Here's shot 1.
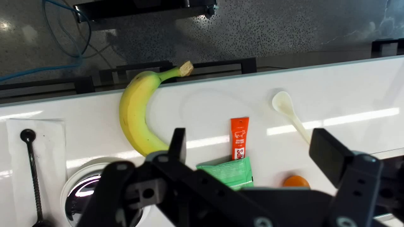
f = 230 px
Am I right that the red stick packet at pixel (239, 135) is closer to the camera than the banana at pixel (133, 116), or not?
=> No
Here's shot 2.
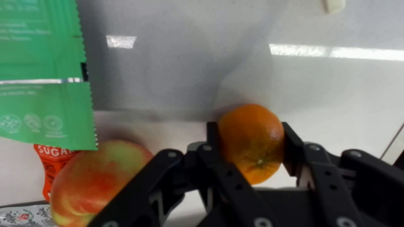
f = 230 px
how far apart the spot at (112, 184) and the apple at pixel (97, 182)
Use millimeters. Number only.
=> 7
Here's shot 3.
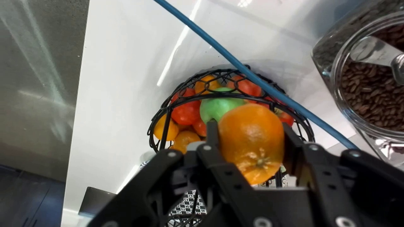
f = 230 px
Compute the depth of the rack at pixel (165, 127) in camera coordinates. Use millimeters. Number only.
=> 350
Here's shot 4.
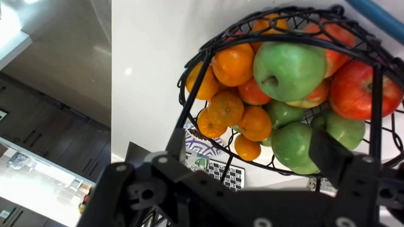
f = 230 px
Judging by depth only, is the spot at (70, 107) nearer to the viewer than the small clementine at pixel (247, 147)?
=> No
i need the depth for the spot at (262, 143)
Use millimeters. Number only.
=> 427
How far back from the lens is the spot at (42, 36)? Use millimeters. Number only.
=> 2408
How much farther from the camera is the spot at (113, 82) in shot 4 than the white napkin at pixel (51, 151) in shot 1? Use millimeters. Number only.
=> 240
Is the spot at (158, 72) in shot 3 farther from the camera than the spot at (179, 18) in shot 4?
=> Yes
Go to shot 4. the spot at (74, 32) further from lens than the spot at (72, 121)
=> No
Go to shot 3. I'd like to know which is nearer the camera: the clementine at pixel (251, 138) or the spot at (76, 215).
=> clementine at pixel (251, 138)
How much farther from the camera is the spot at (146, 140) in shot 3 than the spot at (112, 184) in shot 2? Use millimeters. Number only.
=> 530
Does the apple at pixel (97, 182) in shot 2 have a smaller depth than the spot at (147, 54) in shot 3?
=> Yes
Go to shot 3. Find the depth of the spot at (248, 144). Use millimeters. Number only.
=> 138
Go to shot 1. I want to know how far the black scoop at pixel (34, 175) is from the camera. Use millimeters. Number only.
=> 378
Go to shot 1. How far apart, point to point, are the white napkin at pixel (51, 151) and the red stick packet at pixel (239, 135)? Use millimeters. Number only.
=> 321
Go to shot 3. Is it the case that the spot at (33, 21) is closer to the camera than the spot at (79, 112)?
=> No
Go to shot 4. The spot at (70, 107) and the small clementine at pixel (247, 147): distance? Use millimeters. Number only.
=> 4364
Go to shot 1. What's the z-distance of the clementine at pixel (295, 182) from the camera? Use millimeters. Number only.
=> 459
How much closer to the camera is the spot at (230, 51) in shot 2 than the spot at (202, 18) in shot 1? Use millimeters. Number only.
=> 1041
